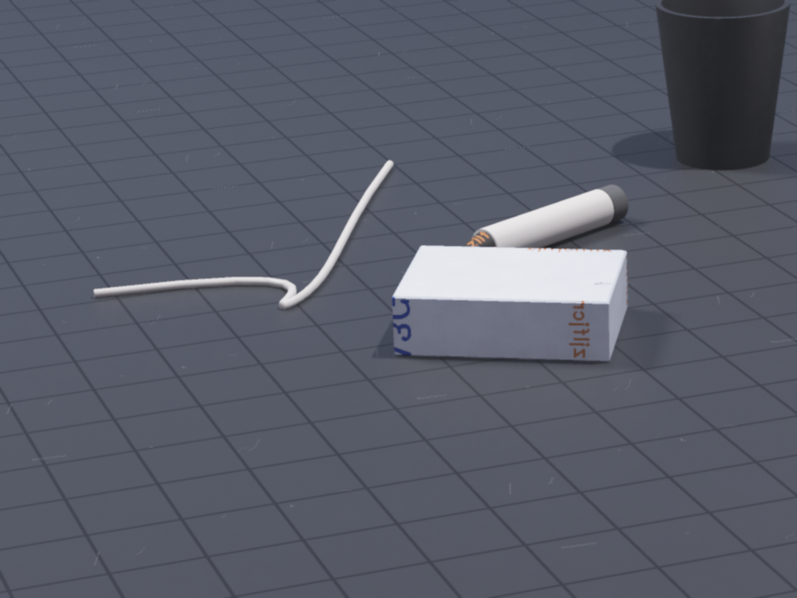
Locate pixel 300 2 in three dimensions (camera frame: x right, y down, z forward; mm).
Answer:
(-65, -197, 1906)

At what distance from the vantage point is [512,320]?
1.252m

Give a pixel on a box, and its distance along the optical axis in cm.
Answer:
(510, 303), 124.9 cm

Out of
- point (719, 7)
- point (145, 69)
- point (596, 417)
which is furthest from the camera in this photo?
point (145, 69)

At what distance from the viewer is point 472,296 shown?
4.116 ft

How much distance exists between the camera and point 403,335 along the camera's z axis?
126.3cm

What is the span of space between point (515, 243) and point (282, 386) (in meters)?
0.188

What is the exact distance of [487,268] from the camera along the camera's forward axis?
1.289 m

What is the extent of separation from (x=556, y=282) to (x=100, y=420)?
0.697ft

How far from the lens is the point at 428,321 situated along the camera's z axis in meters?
1.259

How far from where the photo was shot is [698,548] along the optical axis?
106.4 centimetres

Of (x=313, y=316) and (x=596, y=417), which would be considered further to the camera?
(x=313, y=316)

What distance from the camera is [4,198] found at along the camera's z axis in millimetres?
1514

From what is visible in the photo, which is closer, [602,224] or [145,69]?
[602,224]

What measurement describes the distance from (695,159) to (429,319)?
12.02 inches

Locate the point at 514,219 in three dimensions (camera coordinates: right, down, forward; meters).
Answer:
(0.056, -0.038, 1.387)

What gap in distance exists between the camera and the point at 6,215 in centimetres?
148.5

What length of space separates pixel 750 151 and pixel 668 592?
52.2cm
